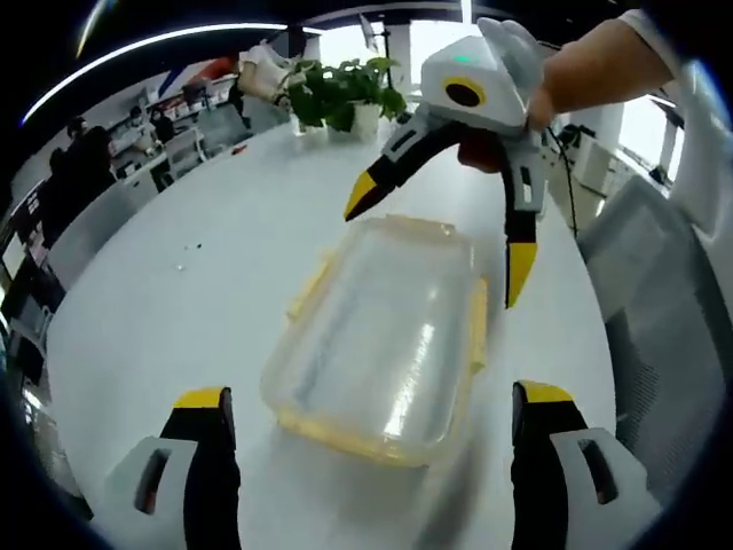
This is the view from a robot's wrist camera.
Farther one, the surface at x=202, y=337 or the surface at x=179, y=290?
the surface at x=179, y=290
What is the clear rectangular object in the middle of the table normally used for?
It is normally used for storing things such as food.
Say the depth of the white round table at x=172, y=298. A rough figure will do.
25 centimetres
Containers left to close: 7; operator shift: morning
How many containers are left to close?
7 containers
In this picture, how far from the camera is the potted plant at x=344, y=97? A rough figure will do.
53 centimetres
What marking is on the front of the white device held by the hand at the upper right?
A yellow ring around a dark circle
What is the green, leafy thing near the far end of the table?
It is a potted plant.
